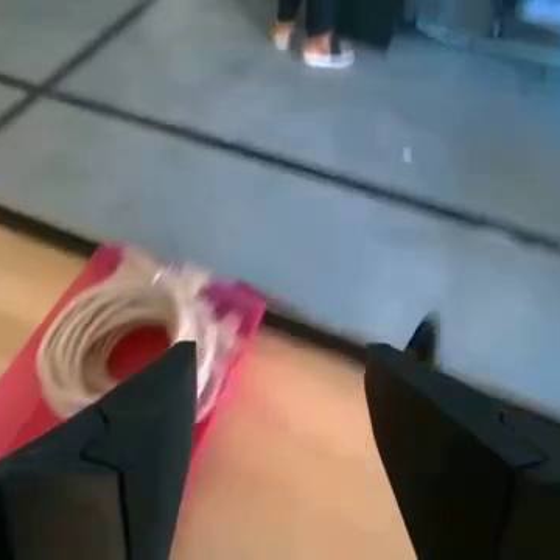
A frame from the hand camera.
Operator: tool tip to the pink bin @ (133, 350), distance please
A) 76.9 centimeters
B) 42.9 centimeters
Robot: B
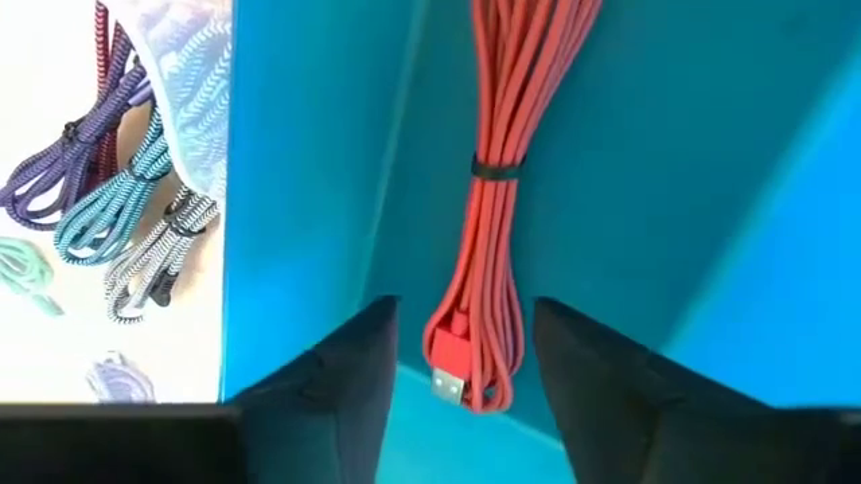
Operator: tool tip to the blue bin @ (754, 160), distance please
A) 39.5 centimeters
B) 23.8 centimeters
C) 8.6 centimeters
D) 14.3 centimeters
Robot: C
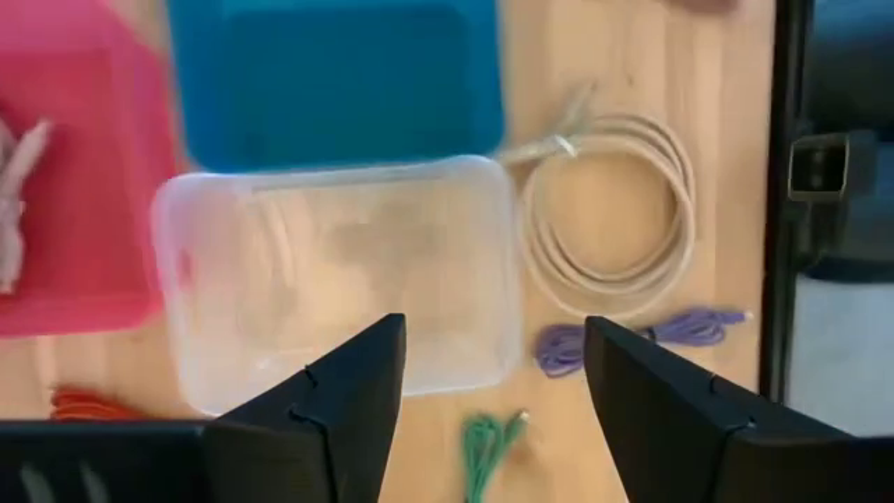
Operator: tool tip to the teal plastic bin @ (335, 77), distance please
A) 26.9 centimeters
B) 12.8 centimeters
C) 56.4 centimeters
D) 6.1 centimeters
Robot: A
